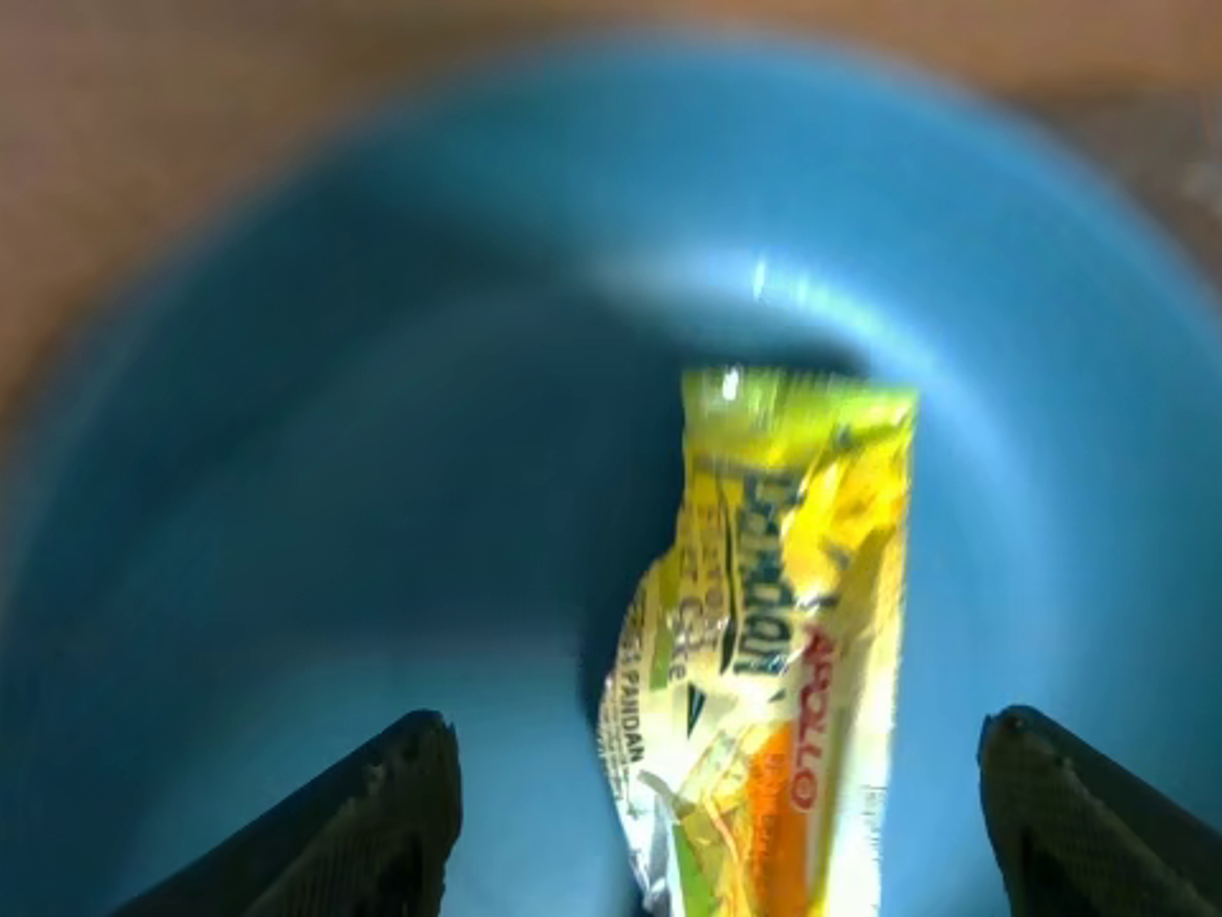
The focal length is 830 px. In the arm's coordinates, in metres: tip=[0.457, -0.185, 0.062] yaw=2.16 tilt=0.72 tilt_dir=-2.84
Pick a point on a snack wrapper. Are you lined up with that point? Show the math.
Snack wrapper: at (749, 683)
Where the gripper would land if it went straight down: (646, 723)
Error right in the picture ≈ 0.016 m
Error up in the picture ≈ 0.006 m
Picture right, in the arm's axes = (cos(yaw), sin(yaw)) = (cos(2.16), sin(2.16)) = (-0.556, 0.831)
Picture up, in the arm's axes = (-sin(yaw), cos(yaw)) = (-0.831, -0.556)
Move = error right × picture right + error up × picture up = 0.016 × (-0.556, 0.831) + 0.006 × (-0.831, -0.556) = (-0.014, 0.010) m
Target = tip + move = (0.457, -0.185) + (-0.014, 0.010) = (0.443, -0.175) m
Distance to move = √((-0.014)² + 0.010²) = 0.017 m
Lined up (within 0.02 m)? 0.017 < 0.02, so yes
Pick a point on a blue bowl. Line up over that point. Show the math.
Blue bowl: at (337, 495)
Where the gripper would land if it went straight down: (646, 723)
Error right in the picture ≈ -0.053 m
Error up in the picture ≈ 0.037 m
Picture right, in the arm's axes = (cos(yaw), sin(yaw)) = (cos(2.16), sin(2.16)) = (-0.556, 0.831)
Picture up, in the arm's axes = (-sin(yaw), cos(yaw)) = (-0.831, -0.556)
Move = error right × picture right + error up × picture up = -0.053 × (-0.556, 0.831) + 0.037 × (-0.831, -0.556) = (-0.001, -0.065) m
Target = tip + move = (0.457, -0.185) + (-0.001, -0.065) = (0.456, -0.250) m
Distance to move = √((-0.001)² + (-0.065)²) = 0.065 m
Lined up before moving (within 0.02 m)? 0.065 ≥ 0.02, so no
